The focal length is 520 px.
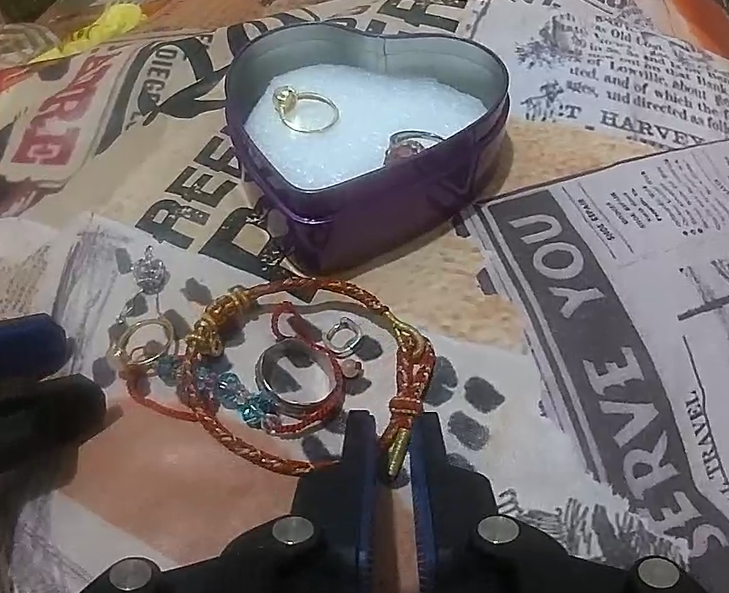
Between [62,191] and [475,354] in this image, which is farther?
[62,191]

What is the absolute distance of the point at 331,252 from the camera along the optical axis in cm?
15.2

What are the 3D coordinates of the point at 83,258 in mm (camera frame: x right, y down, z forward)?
(-97, -13, 159)

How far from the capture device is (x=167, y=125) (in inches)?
8.21

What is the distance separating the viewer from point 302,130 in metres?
0.164

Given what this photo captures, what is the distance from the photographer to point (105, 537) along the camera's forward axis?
0.098m

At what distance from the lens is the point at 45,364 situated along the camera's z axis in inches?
5.19

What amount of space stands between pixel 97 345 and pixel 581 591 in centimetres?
13.9

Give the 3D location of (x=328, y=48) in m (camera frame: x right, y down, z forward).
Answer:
(-0.015, -0.099, 0.190)

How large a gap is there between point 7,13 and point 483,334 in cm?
193.7

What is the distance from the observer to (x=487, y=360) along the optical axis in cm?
13.2

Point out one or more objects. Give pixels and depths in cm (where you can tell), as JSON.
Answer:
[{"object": "purple heart-shaped tin", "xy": [400, 218], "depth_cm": 15.4}, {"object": "silver ring", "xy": [296, 377]}, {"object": "gold ring", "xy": [308, 111]}, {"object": "red-gold braided bracelet", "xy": [308, 302]}]

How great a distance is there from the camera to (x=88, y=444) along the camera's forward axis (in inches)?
4.61

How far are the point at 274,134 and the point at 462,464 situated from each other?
0.369 ft

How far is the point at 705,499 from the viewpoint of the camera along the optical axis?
0.100 meters

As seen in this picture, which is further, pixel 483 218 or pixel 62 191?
pixel 62 191

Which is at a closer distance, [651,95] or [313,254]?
[313,254]

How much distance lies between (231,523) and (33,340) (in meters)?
0.080
